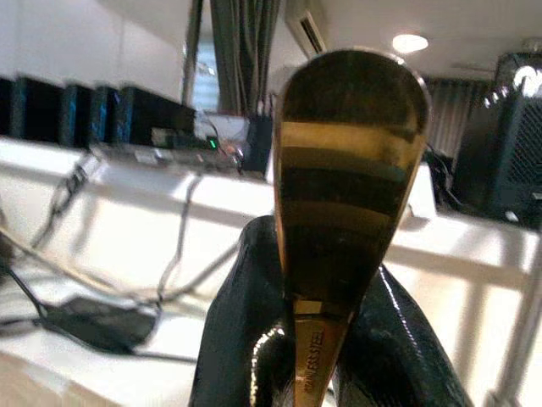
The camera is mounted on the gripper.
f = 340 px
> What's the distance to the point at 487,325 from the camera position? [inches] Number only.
14.2
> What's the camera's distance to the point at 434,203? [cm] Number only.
33.1
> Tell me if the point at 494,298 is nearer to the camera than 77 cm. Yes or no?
yes
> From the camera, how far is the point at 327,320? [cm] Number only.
6.3
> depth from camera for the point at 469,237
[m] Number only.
0.335
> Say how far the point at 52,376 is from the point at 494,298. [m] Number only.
0.493
